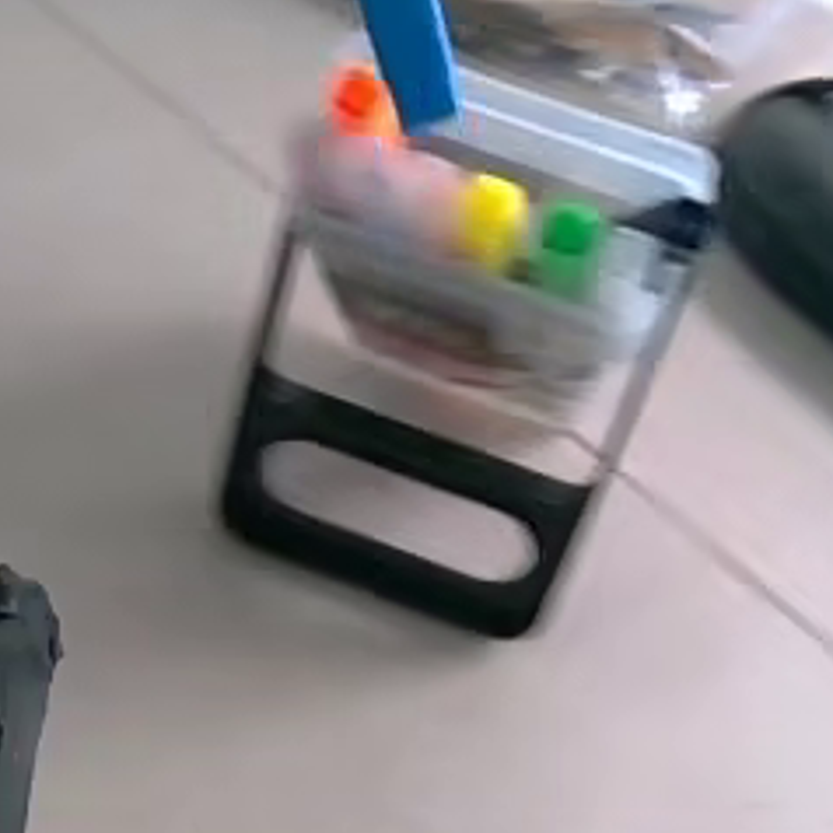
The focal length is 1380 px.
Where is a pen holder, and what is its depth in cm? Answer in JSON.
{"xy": [470, 386], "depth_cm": 27.5}
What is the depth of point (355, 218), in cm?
24.7
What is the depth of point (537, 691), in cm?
28.4
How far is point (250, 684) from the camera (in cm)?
26.7
